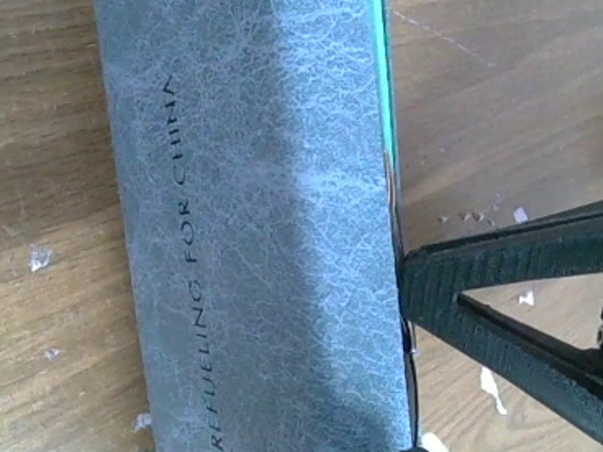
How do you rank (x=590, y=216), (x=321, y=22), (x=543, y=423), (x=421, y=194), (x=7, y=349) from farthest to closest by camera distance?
(x=543, y=423)
(x=421, y=194)
(x=590, y=216)
(x=7, y=349)
(x=321, y=22)

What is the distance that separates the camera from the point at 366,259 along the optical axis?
0.296 feet

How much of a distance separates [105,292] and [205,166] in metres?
0.068

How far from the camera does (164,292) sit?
11.9 cm

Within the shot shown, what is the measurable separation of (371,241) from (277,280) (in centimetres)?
1.4

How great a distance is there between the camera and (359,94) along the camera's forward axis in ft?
0.289

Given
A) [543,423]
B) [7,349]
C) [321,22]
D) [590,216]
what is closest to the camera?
[321,22]

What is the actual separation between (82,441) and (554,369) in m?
0.117

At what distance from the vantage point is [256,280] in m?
0.093

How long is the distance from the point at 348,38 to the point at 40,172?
0.090 m

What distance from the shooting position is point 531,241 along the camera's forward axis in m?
0.157

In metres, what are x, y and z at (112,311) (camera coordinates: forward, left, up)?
(0.155, 0.047, -0.021)

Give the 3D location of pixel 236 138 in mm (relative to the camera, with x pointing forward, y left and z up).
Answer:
(92, 9, 12)

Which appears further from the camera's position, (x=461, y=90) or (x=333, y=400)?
(x=461, y=90)

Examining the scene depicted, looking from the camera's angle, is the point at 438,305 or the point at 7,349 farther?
the point at 438,305

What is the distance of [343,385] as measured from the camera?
0.289 feet

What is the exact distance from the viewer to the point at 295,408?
3.56 inches

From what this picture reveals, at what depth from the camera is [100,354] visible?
0.153 m

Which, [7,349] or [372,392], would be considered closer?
[372,392]

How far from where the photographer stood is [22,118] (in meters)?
0.144

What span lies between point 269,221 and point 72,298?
8.0 cm

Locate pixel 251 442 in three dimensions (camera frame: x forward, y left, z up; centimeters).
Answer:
(10.1, 0.8, -3.5)

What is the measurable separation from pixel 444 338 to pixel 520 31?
0.129 m
